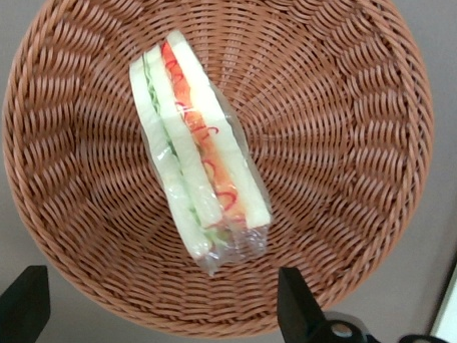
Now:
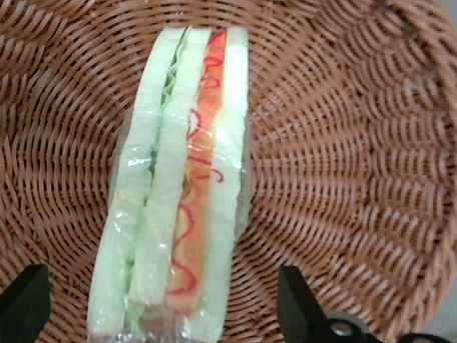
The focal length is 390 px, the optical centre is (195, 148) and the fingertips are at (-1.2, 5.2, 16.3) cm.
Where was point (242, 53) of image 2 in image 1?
[184, 47]
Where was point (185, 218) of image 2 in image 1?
[209, 166]
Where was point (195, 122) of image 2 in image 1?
[182, 108]
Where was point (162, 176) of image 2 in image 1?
[181, 151]
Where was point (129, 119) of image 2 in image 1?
[145, 133]
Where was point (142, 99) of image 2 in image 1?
[144, 117]
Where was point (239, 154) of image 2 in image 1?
[219, 109]
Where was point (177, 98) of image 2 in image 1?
[163, 102]
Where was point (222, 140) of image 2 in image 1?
[204, 108]
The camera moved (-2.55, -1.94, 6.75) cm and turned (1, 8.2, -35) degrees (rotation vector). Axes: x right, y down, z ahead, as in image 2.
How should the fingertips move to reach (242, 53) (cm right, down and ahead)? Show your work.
In image 1: (184, 47)
Lens distortion: small
Without the rotation = (184, 47) rotated by (-1, -8.2, 35) degrees = (189, 49)
Parallax in x = 189 - 242 = -53 px
Pixels from centre = 189 - 195 = -6 px
Depth = (focal length * move right - pixels from centre * move ahead) / parallax = (390 * (-2.55) - (-6) * 6.75) / (-53) = (-994.5 - (-40.5)) / (-53) = -954 / (-53) = 18.0 cm
Right of the camera = (x - centre x) * depth / focal length = (242 - 195) * 18.0 / 390 = 2.2 cm
Down from the camera = (y - centre y) * depth / focal length = (53 - 148) * 18.0 / 390 = -4.4 cm
From the fingertips = (right, down, depth) - fingertips = (2.2, -4.4, 18.0) - (-1.2, 5.2, 16.3) = (3.4, -9.6, 1.7) cm
Between the fingers? no
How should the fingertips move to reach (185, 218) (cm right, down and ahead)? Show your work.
In image 1: (209, 166)
Lens distortion: small
Without the rotation = (209, 166) rotated by (-1, -8.2, 35) degrees = (141, 161)
Parallax in y = 161 - 218 = -57 px
Pixels from centre = 161 - 148 = 13 px
Depth = (focal length * move down - pixels from centre * move ahead) / parallax = (390 * (-1.94) - 13 * 6.75) / (-57) = (-756.6 - 87.75) / (-57) = -844.35 / (-57) = 14.8 cm
Right of the camera = (x - centre x) * depth / focal length = (185 - 195) * 14.8 / 390 = -0.4 cm
Down from the camera = (y - centre y) * depth / focal length = (218 - 148) * 14.8 / 390 = 2.7 cm
From the fingertips = (right, down, depth) - fingertips = (-0.4, 2.7, 14.8) - (-1.2, 5.2, 16.3) = (0.8, -2.5, -1.5) cm
Between the fingers? no
